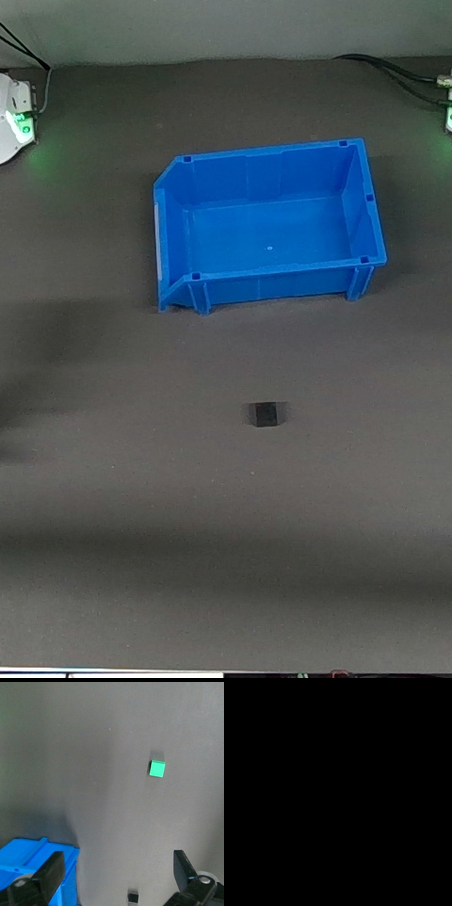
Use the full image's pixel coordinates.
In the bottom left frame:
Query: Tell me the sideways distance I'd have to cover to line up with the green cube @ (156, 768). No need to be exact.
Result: Right 0.08 m.
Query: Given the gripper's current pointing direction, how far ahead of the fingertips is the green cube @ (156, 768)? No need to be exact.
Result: Roughly 0.33 m.
